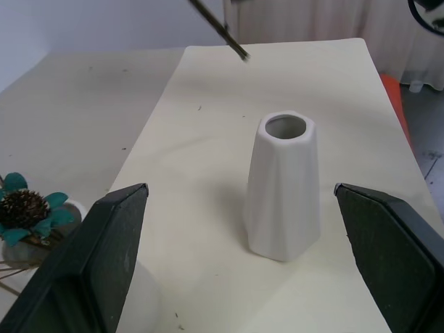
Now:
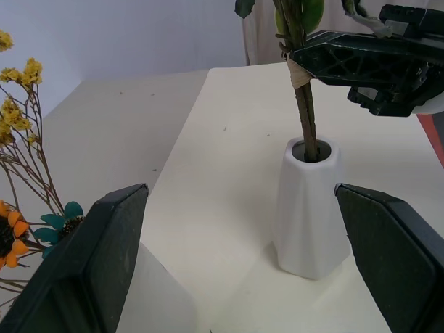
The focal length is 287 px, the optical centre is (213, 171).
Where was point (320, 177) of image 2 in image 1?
[294, 154]
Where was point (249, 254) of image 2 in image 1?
[220, 236]
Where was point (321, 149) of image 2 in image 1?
[296, 124]
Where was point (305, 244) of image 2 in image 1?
[276, 225]
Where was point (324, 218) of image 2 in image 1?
[297, 198]
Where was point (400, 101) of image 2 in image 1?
moved
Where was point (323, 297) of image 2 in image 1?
[292, 280]
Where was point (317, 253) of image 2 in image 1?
[288, 235]
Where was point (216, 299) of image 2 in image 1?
[183, 283]
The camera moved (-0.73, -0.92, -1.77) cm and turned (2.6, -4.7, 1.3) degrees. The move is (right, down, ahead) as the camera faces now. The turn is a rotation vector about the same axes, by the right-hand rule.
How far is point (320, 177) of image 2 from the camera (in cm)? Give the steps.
Same point in image 1: (294, 154)
Lens distortion: small
With the camera's turn undone = (294, 154) rotated by (-2.6, 4.7, -1.3) degrees = (320, 165)
Disparity in y = 165 - 177 = -12 px
Pixels from centre = 165 - 171 = -6 px
Depth = (focal length * move down - pixels from centre * move ahead) / disparity = (287 * (-0.92) - (-6) * (-1.77)) / (-12) = (-264.04 - 10.62) / (-12) = -274.66 / (-12) = 22.9 cm
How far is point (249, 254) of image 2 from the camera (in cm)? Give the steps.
Same point in image 1: (220, 236)
Lens distortion: small
With the camera's turn undone = (220, 236) rotated by (-2.6, 4.7, -1.3) degrees = (246, 250)
Disparity in y = 250 - 254 = -4 px, too small to triangulate
Estimated depth ≈ 33.6 cm
